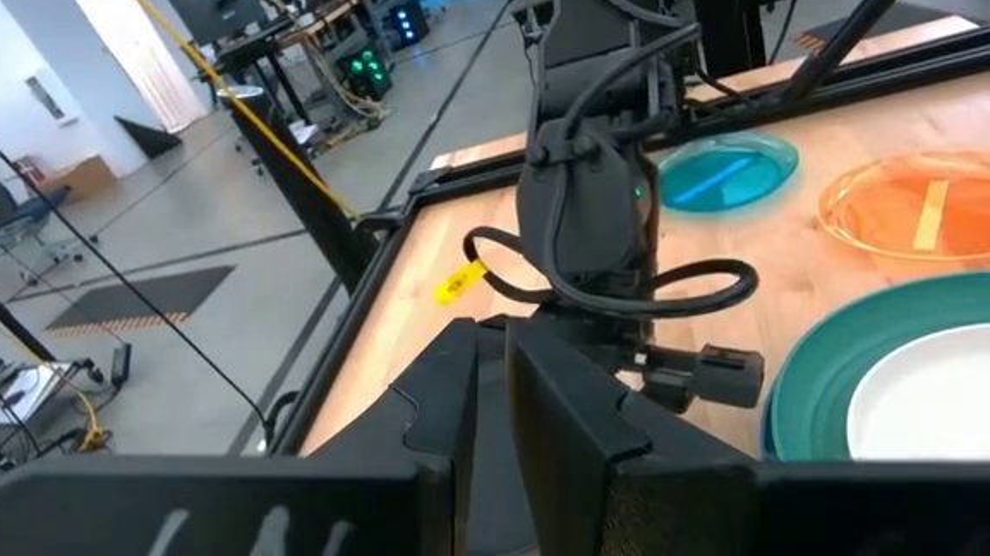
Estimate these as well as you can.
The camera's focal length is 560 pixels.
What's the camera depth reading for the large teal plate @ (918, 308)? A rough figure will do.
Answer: 35 centimeters
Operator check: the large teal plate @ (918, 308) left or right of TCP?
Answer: right
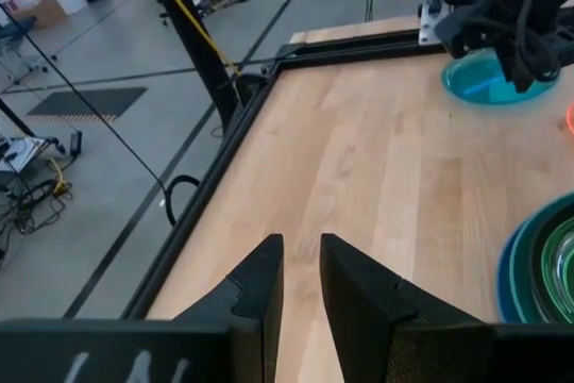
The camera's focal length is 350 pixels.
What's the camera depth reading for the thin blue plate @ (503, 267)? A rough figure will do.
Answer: 32 centimeters
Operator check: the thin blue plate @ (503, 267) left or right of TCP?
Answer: right
